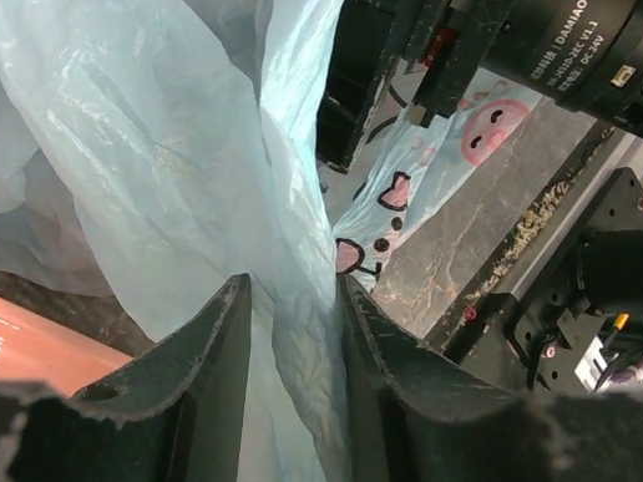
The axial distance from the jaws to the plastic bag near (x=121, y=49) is 2.0in.
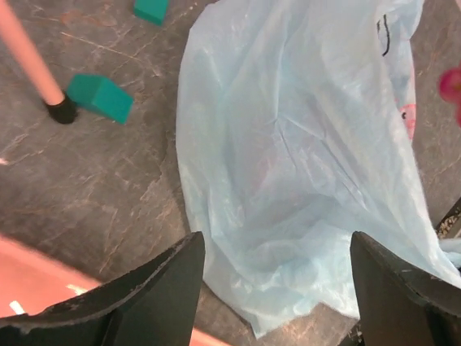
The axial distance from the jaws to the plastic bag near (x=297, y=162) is 4.5in.
